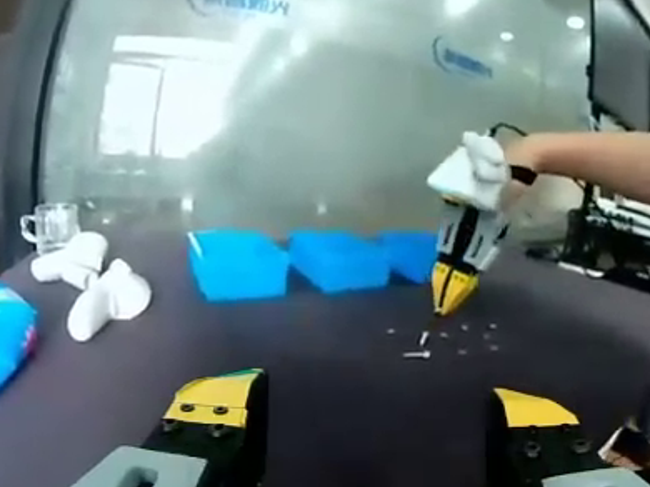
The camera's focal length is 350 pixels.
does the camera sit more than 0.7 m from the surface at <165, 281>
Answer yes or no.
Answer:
No
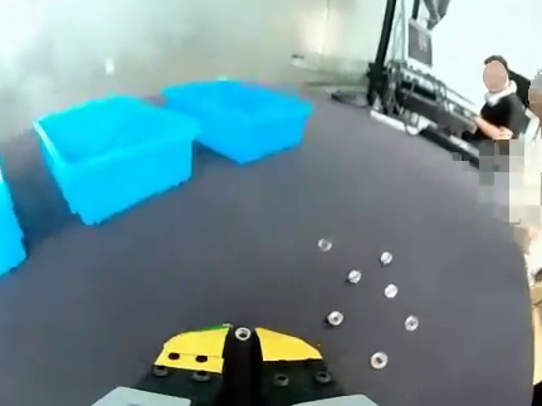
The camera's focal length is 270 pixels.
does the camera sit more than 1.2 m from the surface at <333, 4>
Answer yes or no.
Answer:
No
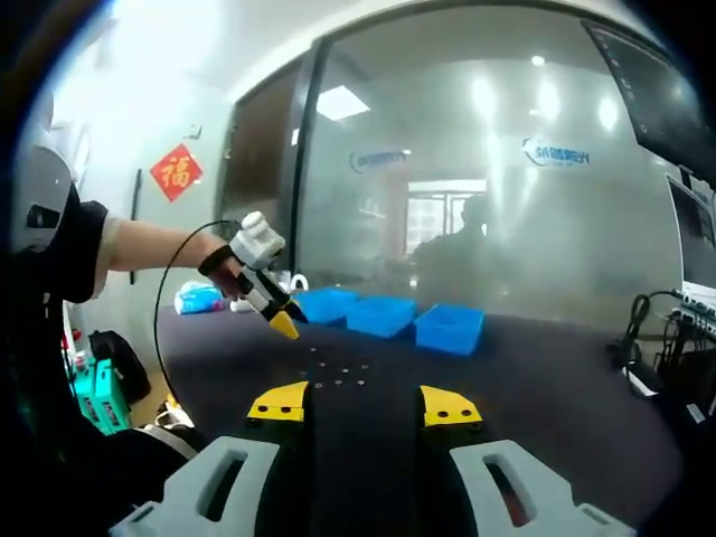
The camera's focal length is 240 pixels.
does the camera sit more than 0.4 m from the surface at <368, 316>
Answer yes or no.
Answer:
Yes
